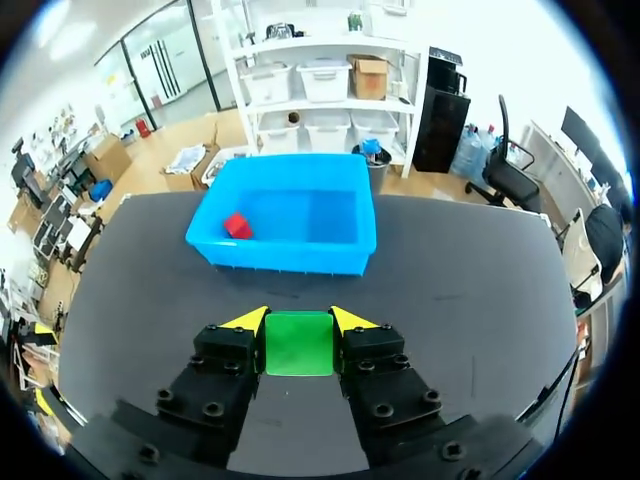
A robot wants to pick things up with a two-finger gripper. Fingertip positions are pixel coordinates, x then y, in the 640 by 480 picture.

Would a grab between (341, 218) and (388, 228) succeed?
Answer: Yes

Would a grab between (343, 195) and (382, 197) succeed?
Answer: Yes

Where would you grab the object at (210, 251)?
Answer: [[281, 277], [287, 241]]

